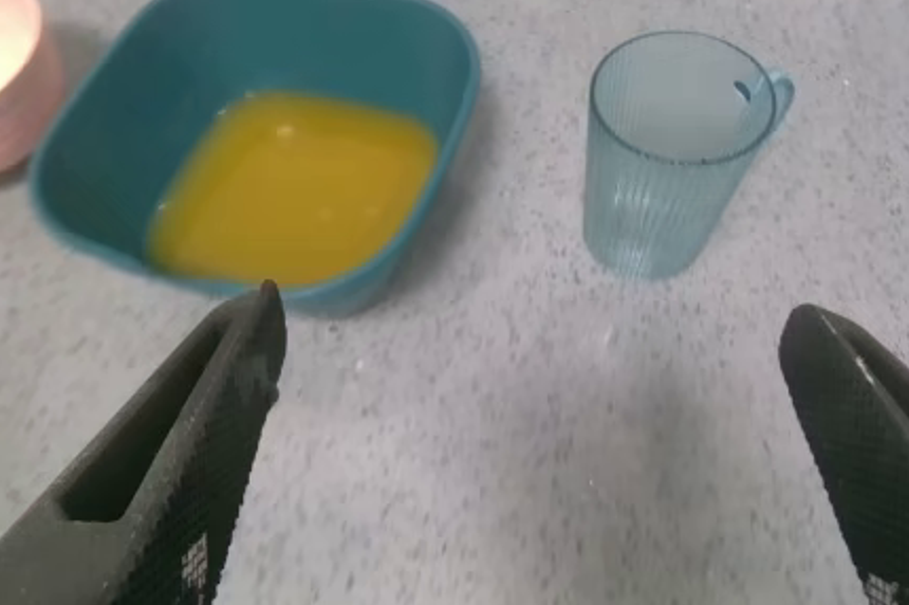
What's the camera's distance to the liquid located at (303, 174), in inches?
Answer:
17.4 inches
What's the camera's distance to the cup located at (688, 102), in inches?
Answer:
14.1 inches
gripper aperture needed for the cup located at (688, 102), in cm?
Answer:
8.3 centimetres
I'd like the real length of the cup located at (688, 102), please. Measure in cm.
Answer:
12.3 centimetres
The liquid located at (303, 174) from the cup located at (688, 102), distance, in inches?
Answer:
9.4 inches
